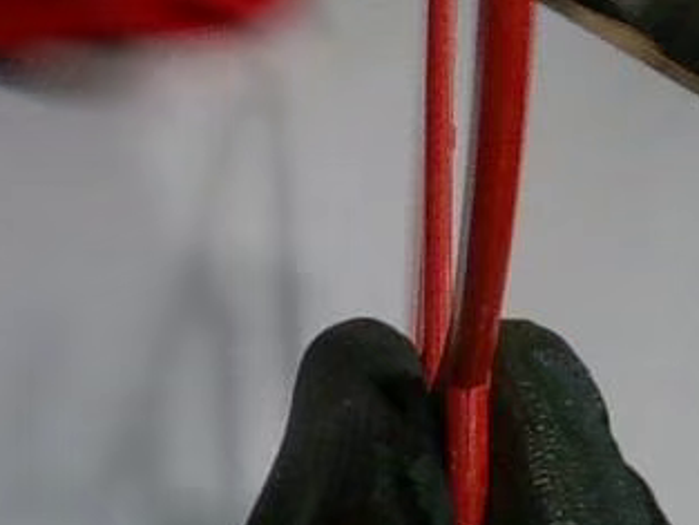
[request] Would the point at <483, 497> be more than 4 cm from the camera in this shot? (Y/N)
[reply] Y.
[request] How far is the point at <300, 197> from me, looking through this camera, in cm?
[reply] 31.3 cm.
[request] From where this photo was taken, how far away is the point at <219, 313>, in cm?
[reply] 24.8 cm.
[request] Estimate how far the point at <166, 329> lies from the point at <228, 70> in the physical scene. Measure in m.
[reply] 0.164 m.
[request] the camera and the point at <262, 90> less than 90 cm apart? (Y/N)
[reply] Y.
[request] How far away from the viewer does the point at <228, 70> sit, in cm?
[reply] 36.8 cm.
